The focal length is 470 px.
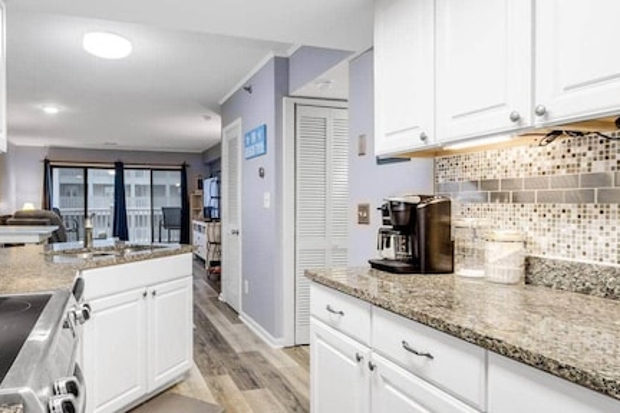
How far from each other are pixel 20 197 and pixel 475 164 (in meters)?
9.40

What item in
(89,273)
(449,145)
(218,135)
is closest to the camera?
(449,145)

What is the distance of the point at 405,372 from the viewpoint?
1.40 metres

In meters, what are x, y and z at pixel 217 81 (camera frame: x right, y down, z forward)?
(-0.89, -1.20, 4.34)

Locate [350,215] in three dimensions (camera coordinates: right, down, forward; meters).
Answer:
(0.26, 0.06, 3.07)

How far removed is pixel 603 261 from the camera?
1.53m

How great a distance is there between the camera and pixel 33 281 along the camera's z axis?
164 cm

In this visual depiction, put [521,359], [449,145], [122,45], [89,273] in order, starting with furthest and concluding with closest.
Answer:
[122,45], [89,273], [449,145], [521,359]

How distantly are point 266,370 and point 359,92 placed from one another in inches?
76.5

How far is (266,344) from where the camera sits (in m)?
3.73

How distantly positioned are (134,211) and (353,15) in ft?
29.8

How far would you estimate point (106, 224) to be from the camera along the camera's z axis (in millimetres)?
10005

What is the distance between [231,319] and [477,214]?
3.05 metres

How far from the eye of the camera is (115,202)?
9803 millimetres

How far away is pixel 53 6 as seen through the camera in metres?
1.97

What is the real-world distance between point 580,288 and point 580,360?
2.41ft

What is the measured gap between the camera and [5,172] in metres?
8.57

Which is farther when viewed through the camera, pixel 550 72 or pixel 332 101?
pixel 332 101

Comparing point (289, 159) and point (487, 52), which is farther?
point (289, 159)

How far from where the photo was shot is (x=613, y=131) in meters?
1.47

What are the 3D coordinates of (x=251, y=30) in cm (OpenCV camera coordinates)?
(-30, -89, 232)

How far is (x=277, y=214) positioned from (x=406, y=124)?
1977mm

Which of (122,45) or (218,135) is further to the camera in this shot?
(218,135)
